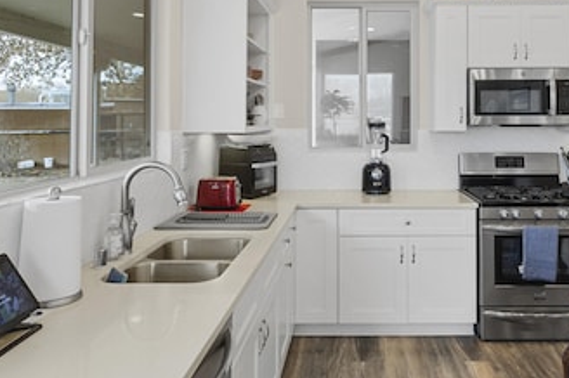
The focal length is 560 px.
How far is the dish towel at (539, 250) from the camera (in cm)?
340.4
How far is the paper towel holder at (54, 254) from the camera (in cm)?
155.3
